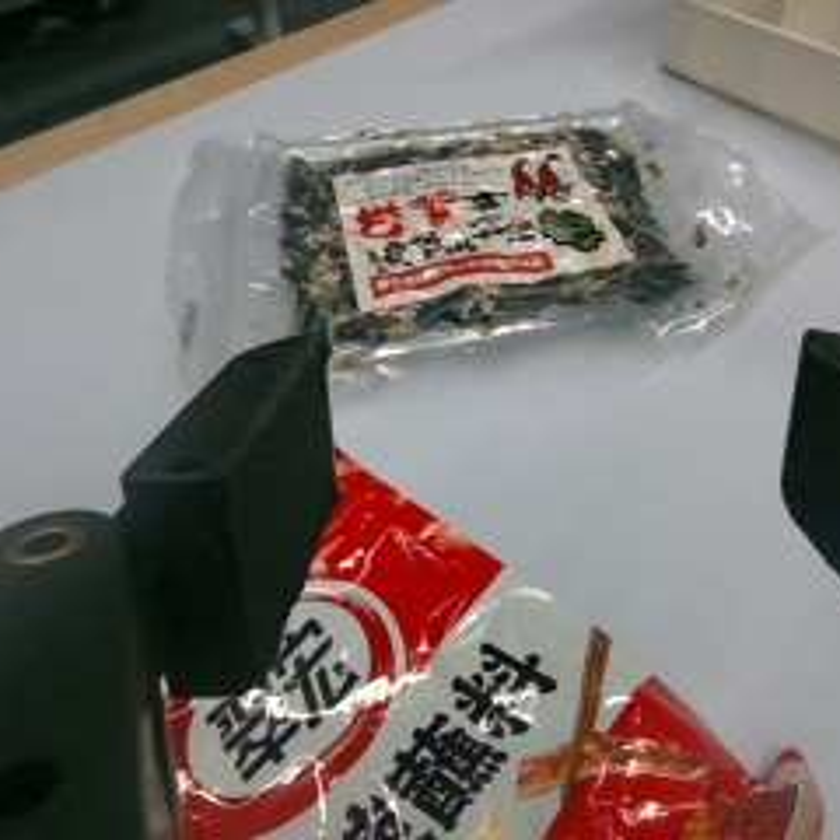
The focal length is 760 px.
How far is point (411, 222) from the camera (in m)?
0.343
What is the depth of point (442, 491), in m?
0.273
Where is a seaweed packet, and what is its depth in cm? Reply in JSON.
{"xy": [470, 232], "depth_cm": 33.8}
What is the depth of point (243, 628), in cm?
7.7
